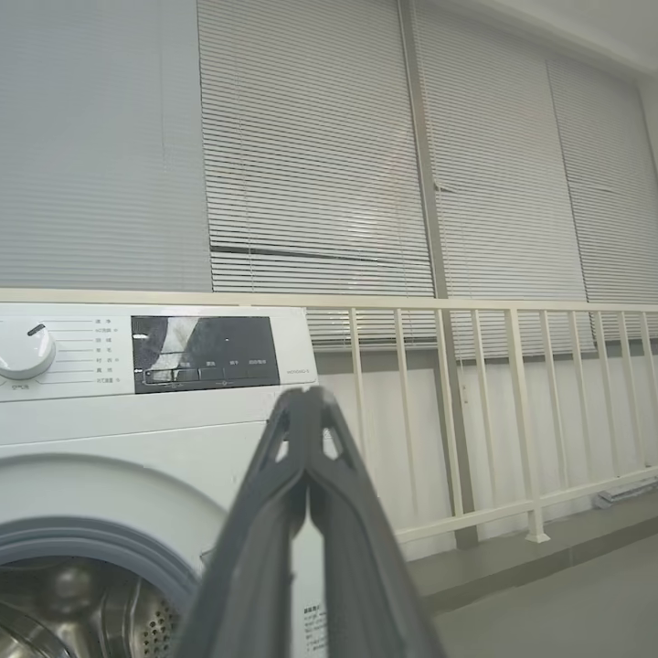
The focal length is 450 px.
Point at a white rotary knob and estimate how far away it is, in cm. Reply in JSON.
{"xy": [20, 344], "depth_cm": 39.5}
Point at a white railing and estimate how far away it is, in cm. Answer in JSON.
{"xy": [580, 419], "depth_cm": 159.1}
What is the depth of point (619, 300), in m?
1.840
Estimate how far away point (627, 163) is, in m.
2.022
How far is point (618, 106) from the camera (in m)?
2.065
